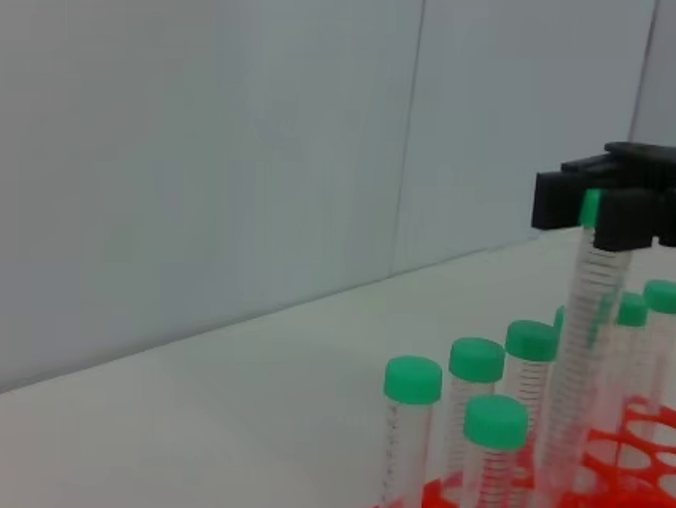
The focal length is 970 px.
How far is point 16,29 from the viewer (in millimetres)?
484

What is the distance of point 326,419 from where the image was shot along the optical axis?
559 mm

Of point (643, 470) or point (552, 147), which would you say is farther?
point (552, 147)

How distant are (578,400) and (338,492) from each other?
165 millimetres

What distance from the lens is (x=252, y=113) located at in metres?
0.626

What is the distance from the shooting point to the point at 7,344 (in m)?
0.535

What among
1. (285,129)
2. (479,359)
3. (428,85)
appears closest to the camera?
(479,359)

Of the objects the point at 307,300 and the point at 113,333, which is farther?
the point at 307,300

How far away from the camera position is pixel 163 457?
49.7cm

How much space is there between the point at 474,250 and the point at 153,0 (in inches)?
17.35

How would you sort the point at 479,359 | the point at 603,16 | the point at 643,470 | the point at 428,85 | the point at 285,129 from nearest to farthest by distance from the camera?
1. the point at 479,359
2. the point at 643,470
3. the point at 285,129
4. the point at 428,85
5. the point at 603,16

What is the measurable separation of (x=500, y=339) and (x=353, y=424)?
189 millimetres

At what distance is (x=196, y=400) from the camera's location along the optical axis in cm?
56.0

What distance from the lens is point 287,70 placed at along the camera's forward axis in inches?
25.17

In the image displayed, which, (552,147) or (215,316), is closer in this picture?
(215,316)

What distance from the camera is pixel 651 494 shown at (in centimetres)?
42.0

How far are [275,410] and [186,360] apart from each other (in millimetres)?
79

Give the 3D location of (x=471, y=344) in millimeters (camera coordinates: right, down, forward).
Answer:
(52, 35, 380)

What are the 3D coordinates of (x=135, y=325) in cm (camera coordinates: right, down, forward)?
(-12.7, 4.5, 60.4)

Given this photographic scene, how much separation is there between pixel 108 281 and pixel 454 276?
1.134ft

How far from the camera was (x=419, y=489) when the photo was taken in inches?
14.47

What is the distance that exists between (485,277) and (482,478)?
0.508 metres

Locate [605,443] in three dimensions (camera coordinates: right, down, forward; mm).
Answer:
(123, 88, 463)
